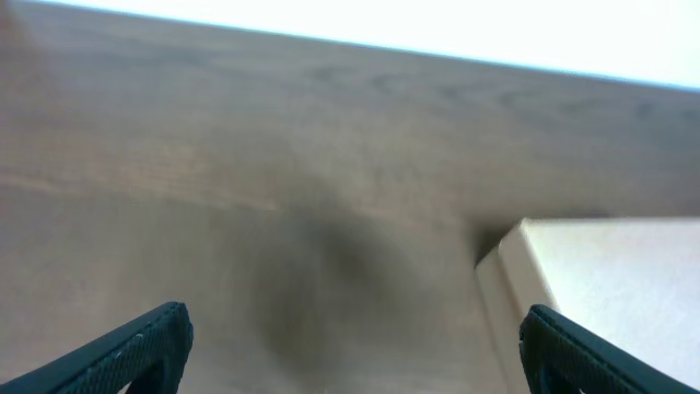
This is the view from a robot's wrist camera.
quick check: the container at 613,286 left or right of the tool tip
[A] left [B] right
B
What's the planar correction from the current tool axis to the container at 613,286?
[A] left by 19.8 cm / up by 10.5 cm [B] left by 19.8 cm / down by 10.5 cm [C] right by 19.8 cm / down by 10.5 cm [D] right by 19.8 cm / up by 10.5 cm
C
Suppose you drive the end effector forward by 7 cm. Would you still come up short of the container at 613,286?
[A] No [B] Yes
B
